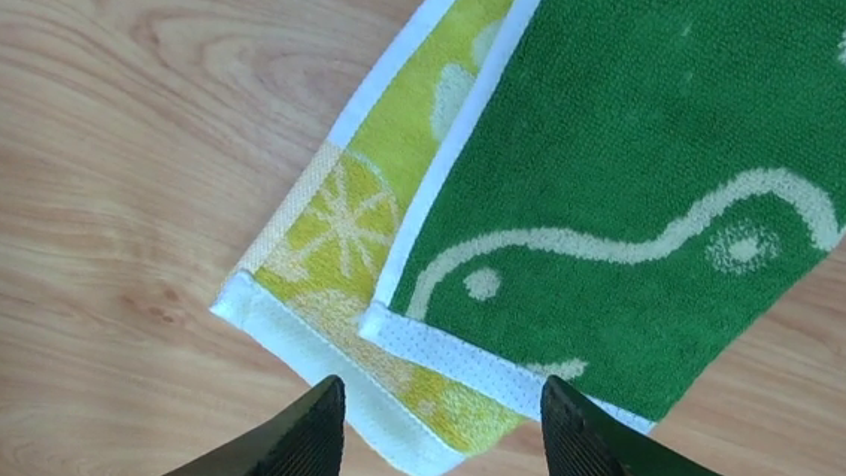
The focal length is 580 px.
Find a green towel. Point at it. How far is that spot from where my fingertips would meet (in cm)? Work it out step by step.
Where the fingertips would meet: pixel (442, 382), depth ≈ 14.9 cm
Green towel: pixel (697, 115), depth ≈ 16.3 cm
Forward = object depth - fingertip depth = 16.3 - 14.9 = 1.4 cm
Right of the fingertips ≈ 7.2 cm
Down from the fingertips ≈ -7.4 cm
Distance = sqrt(forward^2 + right^2 + down^2) = sqrt(1.4^2 + 7.2^2 + (-7.4)^2) = 10.4 cm
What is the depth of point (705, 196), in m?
0.172
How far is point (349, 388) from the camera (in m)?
0.210
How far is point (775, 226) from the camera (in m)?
0.172
